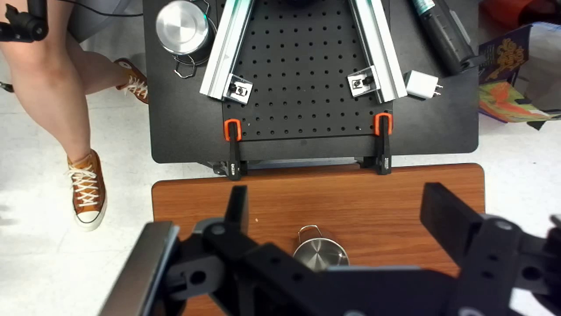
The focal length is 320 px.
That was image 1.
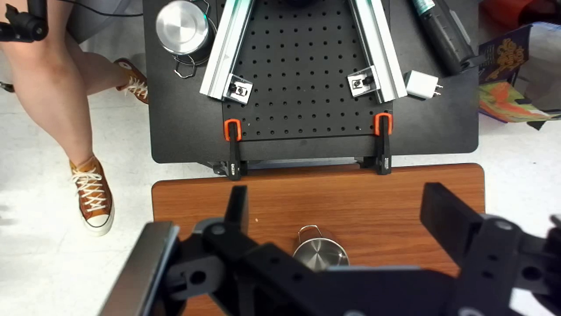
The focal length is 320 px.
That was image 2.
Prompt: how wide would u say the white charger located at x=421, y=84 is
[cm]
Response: approximately 5.5cm

